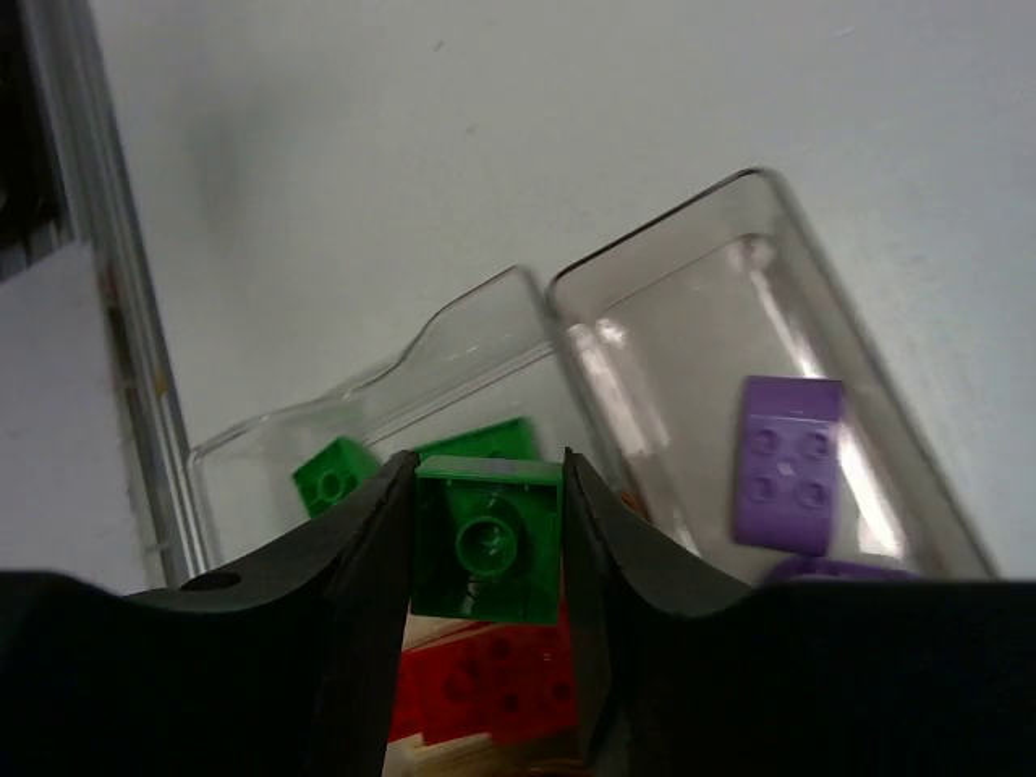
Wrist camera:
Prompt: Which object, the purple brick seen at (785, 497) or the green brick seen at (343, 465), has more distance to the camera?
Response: Between the purple brick seen at (785, 497) and the green brick seen at (343, 465), the greater distance from the camera belongs to the green brick.

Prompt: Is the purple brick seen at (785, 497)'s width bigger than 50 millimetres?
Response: no

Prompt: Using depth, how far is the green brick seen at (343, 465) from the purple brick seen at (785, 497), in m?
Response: The actual distance between the green brick seen at (343, 465) and the purple brick seen at (785, 497) is close to 0.176 metres.

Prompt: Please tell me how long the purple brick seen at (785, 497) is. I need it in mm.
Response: In the real world, the longest dimension of the purple brick seen at (785, 497) is about 59 millimetres.

